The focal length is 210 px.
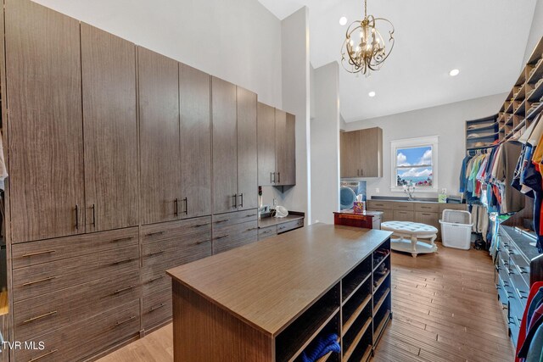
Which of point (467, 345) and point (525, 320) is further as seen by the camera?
point (467, 345)

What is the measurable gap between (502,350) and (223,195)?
9.33 feet

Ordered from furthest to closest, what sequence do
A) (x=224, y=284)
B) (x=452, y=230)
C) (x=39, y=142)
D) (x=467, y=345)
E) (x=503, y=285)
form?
1. (x=452, y=230)
2. (x=503, y=285)
3. (x=467, y=345)
4. (x=39, y=142)
5. (x=224, y=284)

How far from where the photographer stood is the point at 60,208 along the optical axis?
4.94 feet

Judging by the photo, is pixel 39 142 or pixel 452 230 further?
pixel 452 230

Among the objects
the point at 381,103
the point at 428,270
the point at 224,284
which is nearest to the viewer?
the point at 224,284

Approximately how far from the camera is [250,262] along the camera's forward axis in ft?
4.59

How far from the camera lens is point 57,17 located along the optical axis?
59.1 inches

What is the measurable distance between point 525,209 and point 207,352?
3.24 meters

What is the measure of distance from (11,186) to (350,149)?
5.92 m

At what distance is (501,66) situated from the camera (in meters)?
3.79

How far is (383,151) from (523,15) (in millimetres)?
3153

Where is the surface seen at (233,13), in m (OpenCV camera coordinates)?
(-0.57, -2.53, 3.25)

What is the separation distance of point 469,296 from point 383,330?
1.47 m

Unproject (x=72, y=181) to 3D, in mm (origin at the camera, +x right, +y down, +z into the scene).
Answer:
(-1440, 0, 1555)

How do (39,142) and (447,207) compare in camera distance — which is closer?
(39,142)

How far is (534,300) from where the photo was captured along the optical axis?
3.39 ft

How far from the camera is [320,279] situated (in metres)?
1.13

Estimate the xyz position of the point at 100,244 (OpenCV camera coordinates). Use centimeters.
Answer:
(-133, 50, 167)

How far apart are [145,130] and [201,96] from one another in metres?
0.73

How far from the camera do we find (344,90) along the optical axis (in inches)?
203

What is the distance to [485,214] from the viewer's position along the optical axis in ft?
13.3

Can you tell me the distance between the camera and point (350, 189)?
551 centimetres
